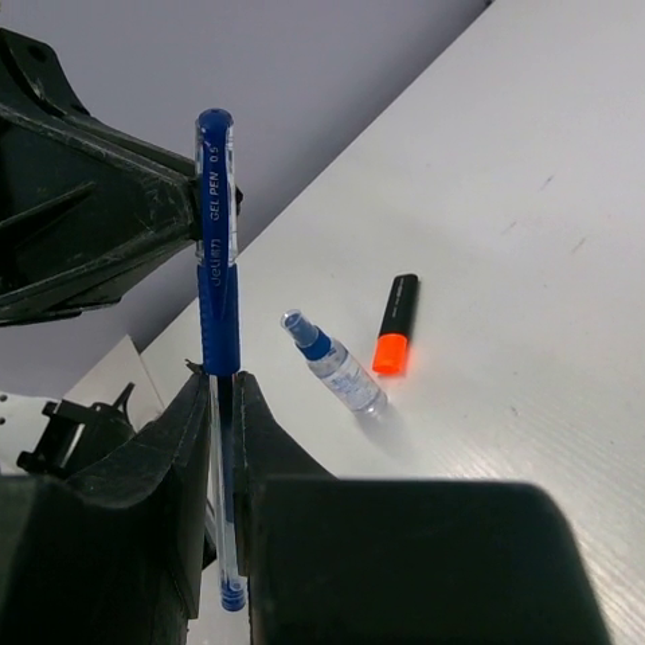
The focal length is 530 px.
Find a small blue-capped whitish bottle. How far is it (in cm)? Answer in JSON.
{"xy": [332, 363], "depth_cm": 39.6}
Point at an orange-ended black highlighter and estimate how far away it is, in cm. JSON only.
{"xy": [391, 346], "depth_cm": 45.4}
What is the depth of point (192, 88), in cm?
65.2
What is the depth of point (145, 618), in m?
0.06
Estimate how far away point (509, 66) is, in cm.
61.0
